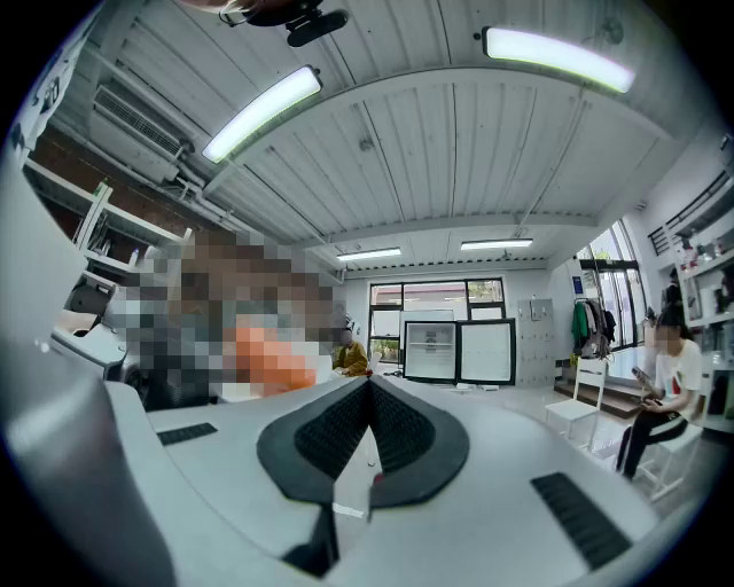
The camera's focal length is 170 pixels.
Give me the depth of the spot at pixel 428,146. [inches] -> 54.6
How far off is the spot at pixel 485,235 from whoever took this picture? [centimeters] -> 272.7
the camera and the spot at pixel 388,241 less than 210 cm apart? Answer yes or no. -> no
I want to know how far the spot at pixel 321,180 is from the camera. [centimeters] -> 189.9
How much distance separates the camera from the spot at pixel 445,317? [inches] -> 150.9
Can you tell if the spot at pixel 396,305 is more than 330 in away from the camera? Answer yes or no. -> no
